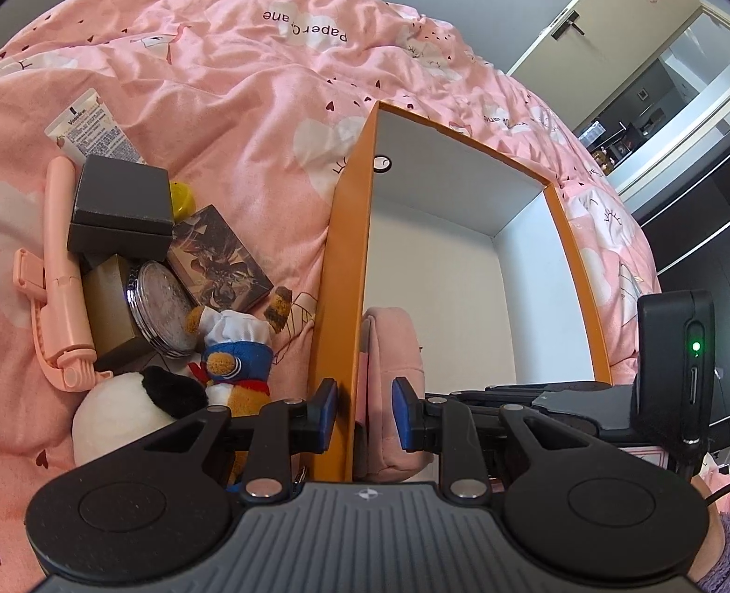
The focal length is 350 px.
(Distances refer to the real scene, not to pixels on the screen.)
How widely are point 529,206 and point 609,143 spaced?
4833mm

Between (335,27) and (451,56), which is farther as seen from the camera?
(451,56)

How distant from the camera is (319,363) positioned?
0.228 metres

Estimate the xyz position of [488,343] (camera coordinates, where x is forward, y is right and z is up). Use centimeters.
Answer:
(34.7, 13.0, -4.9)

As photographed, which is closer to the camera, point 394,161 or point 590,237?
point 394,161

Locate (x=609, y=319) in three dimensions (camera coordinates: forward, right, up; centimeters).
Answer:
(32.0, 27.5, -2.5)

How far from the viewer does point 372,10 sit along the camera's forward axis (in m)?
0.570

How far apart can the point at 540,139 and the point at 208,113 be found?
30.30 inches

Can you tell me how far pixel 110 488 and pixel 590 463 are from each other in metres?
0.101

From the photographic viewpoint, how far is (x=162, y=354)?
0.193 metres

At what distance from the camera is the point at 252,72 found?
361 millimetres

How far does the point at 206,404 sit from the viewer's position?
0.560 ft

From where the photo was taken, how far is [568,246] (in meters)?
0.302

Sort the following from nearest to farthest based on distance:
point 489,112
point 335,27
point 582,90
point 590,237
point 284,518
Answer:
point 284,518 < point 590,237 < point 335,27 < point 489,112 < point 582,90

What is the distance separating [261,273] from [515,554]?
0.253 metres

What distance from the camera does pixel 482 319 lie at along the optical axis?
14.15 inches

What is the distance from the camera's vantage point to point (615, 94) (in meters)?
1.736

